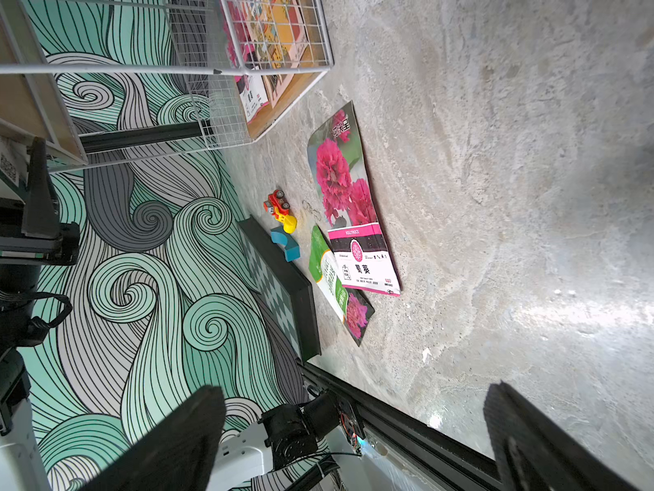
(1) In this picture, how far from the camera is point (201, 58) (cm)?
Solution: Estimated at 65.3 centimeters.
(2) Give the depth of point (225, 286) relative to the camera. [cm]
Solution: 82.9 centimeters, roughly.
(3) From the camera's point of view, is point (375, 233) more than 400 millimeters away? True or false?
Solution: False.
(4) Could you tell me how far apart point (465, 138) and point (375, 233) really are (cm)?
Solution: Best guess: 12.4 centimeters.
